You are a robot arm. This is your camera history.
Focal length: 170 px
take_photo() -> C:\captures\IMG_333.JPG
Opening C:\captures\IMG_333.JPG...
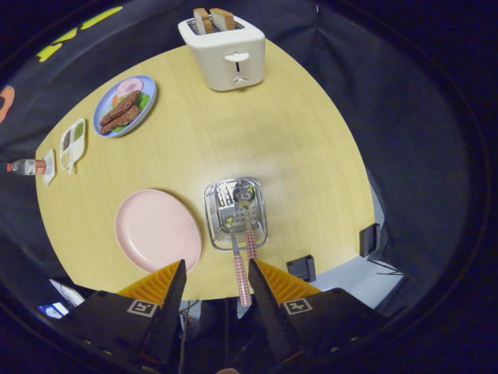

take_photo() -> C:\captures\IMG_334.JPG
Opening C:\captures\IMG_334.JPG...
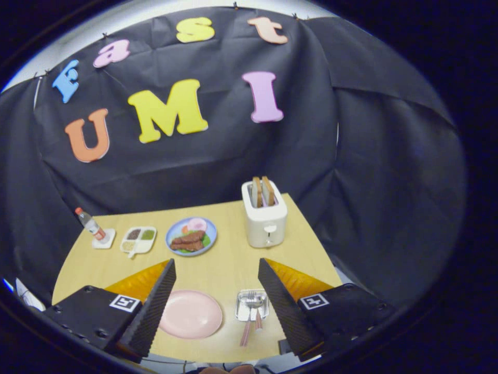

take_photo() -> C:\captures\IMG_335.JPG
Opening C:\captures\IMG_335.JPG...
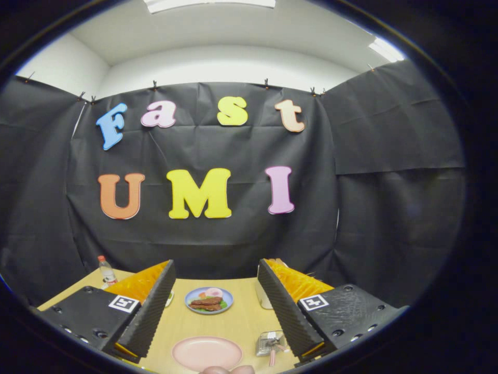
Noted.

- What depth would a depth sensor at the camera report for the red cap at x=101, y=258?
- 40.4 centimeters
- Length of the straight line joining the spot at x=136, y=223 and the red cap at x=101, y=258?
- 36.6 centimeters
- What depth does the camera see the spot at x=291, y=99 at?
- 107.3 centimeters
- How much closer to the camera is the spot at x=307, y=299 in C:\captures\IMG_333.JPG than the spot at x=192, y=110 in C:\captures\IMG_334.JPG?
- 59.9 centimeters
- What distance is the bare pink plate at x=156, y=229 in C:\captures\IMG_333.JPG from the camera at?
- 29.9 centimeters
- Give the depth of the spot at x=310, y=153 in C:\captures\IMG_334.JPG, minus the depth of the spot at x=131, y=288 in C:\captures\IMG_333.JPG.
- 83.1 centimeters
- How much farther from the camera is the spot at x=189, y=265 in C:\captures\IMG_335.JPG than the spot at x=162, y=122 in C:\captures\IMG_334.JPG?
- 14.7 centimeters
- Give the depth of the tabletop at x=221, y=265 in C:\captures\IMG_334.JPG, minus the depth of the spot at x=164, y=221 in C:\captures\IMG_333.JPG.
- 18.7 centimeters
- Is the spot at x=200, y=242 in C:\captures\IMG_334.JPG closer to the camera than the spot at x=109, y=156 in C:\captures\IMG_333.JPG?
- No
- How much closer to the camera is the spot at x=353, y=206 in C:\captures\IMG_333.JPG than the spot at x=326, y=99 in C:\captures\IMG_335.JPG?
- 69.9 centimeters
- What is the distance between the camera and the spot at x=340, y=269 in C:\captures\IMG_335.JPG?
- 88.9 centimeters
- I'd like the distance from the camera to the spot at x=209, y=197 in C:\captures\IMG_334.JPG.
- 87.6 centimeters
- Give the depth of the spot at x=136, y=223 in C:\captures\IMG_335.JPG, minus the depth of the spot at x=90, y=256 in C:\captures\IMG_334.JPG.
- 34.3 centimeters
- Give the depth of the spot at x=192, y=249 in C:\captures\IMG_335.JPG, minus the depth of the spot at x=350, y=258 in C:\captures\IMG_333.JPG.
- 48.8 centimeters
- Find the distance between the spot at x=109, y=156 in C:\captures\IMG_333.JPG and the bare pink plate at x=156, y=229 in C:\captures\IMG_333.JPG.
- 23.7 centimeters
